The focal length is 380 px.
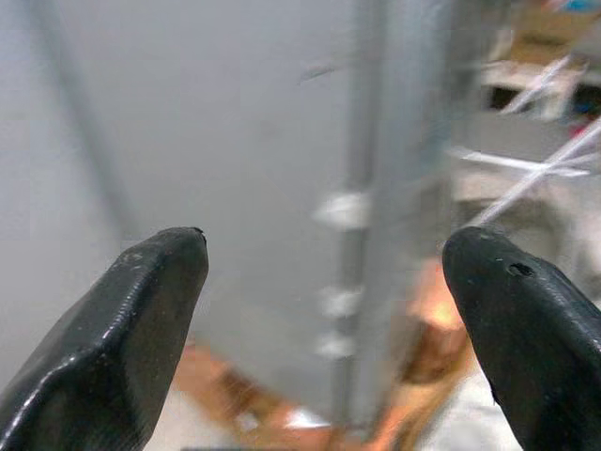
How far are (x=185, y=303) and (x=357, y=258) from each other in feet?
1.015

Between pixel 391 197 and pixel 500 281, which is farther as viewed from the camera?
pixel 391 197

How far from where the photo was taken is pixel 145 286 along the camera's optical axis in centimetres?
6.8

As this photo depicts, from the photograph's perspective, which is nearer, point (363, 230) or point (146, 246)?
point (146, 246)

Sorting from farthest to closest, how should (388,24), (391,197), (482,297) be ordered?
1. (391,197)
2. (388,24)
3. (482,297)

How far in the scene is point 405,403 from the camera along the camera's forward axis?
2.829 ft

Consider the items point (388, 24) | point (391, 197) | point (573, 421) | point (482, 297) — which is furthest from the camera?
point (391, 197)

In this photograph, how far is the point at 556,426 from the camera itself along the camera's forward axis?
0.206 ft

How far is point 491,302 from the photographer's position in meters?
0.078

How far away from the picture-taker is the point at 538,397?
66 mm

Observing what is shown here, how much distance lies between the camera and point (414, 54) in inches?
10.41

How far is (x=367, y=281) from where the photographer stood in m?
0.403

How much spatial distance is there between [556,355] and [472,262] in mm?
27

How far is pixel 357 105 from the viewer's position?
28.6 cm

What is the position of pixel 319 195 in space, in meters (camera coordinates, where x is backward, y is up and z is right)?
(-0.358, 0.028, 0.014)

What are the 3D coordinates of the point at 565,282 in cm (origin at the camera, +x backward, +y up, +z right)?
(-6.9, -1.0, 4.8)

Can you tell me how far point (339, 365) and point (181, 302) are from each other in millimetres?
477

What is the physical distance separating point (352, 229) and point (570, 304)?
298 mm

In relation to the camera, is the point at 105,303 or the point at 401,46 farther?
the point at 401,46

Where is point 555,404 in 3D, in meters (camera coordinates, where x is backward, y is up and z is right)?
(-0.063, -0.030, 0.042)

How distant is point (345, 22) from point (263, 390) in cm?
74.3

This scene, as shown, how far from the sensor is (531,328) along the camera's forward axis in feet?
0.220

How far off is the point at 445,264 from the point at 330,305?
0.354 m
